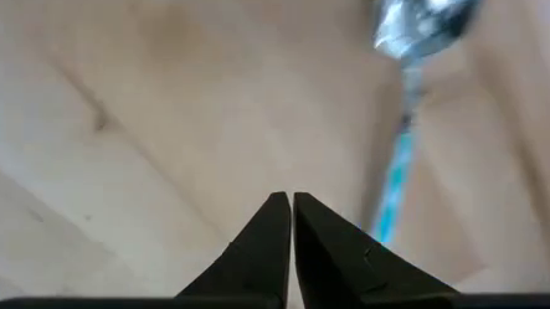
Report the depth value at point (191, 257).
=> Approximately 183 millimeters.
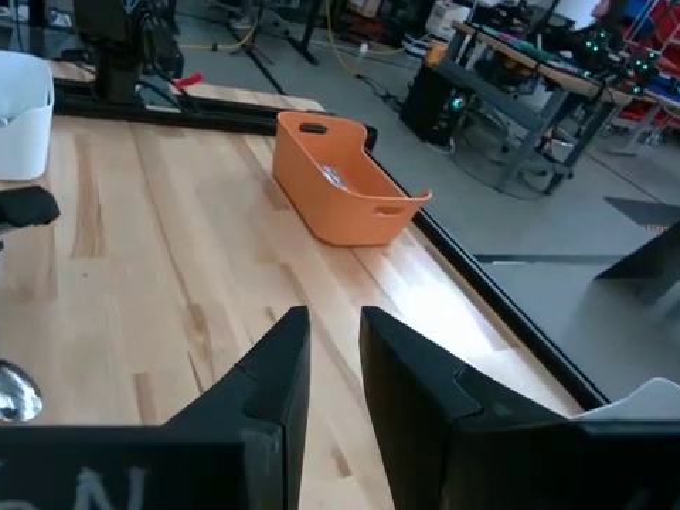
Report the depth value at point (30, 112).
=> Approximately 395 millimeters.
